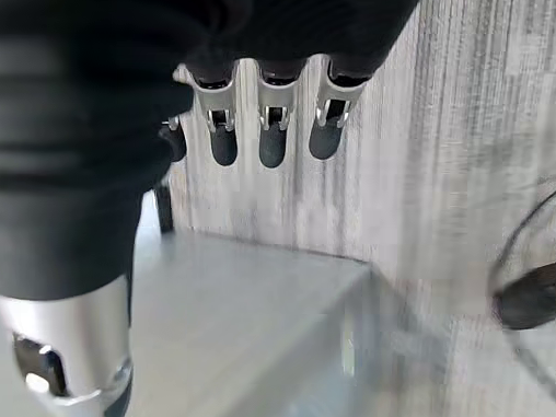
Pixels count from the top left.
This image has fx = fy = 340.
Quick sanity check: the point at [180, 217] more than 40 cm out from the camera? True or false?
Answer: true
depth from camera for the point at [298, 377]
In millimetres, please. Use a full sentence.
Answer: Measured from the camera, the point at [298, 377] is 362 mm away.
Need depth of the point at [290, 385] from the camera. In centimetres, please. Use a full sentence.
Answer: Measured from the camera, the point at [290, 385] is 34.9 cm away.
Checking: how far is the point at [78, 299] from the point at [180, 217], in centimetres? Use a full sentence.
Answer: As the crow flies, the point at [78, 299] to the point at [180, 217] is 80.5 cm.
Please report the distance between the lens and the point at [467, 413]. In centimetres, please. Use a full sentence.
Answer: The point at [467, 413] has a depth from the camera of 56.8 cm.
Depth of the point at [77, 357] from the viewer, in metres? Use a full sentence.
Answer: Relative to the camera, the point at [77, 357] sits at a depth of 0.063 m.
